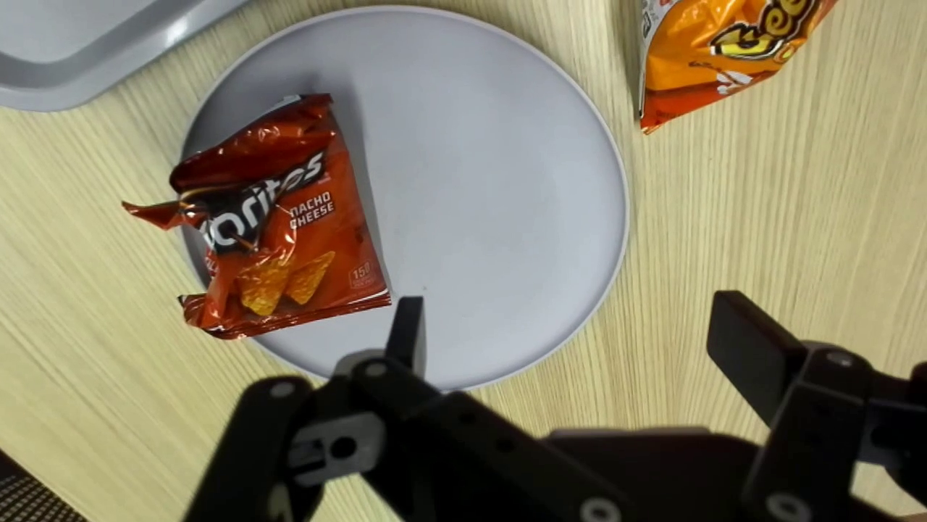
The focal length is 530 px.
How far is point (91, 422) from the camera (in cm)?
42.3
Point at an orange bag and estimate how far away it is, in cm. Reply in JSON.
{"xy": [710, 65], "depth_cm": 22.7}
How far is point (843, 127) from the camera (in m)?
0.303
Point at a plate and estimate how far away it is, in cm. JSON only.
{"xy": [493, 182], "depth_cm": 31.1}
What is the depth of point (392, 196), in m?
0.313
